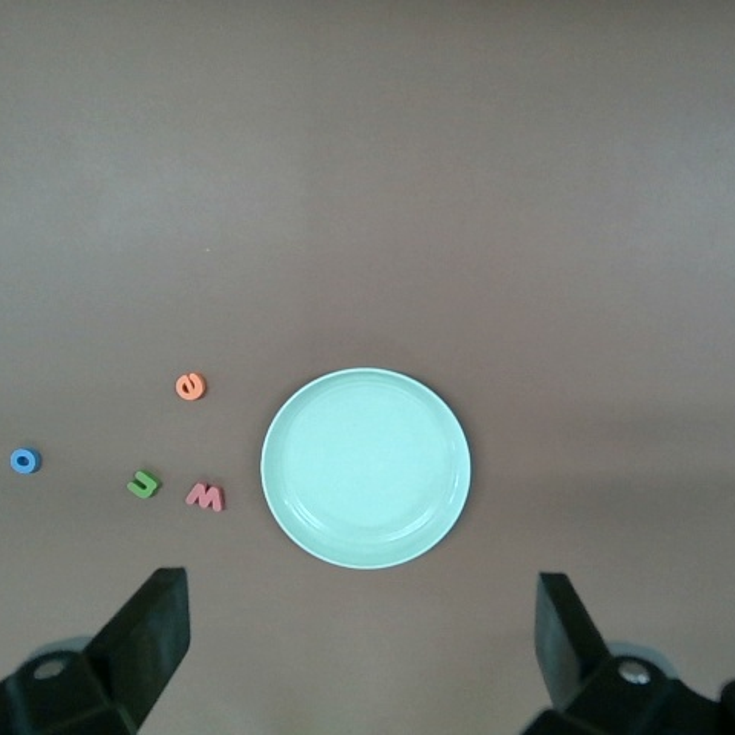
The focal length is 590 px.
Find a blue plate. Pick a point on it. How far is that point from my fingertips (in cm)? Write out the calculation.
Where the fingertips would meet: pixel (367, 585), depth ~ 16.4 cm
Blue plate: pixel (366, 455), depth ~ 58.1 cm
Forward = object depth - fingertip depth = 58.1 - 16.4 = 41.7 cm
Right of the fingertips ~ -2.8 cm
Down from the fingertips ~ 2.4 cm
Distance = sqrt(forward**2 + right**2 + down**2) = sqrt(41.7**2 + (-2.8)**2 + 2.4**2) = 41.9 cm
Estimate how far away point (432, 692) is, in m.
0.624
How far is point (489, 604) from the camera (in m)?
0.608
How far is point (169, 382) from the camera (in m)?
0.575
